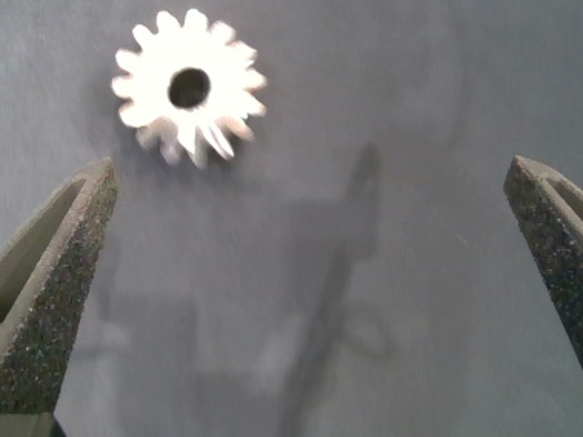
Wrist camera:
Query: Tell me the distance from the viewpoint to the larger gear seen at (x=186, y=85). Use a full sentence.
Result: Relative to the camera, the larger gear seen at (x=186, y=85) sits at a depth of 17 centimeters.
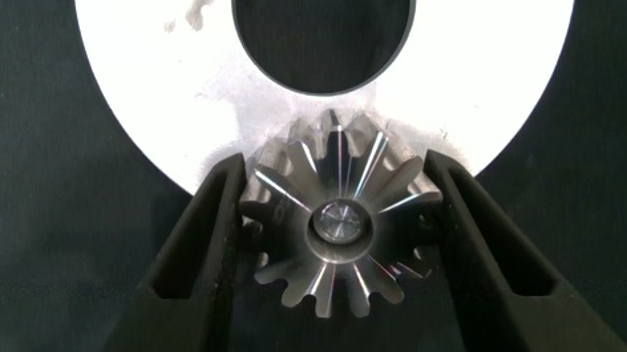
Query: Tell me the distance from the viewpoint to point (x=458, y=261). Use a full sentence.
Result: Relative to the camera, point (x=458, y=261) sits at a depth of 10 centimeters.
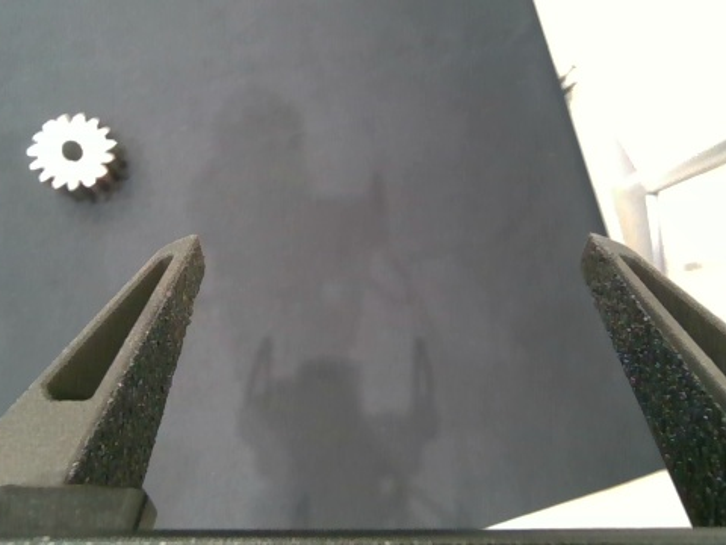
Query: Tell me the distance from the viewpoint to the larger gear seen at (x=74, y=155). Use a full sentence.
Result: Relative to the camera, the larger gear seen at (x=74, y=155) sits at a depth of 31 centimeters.
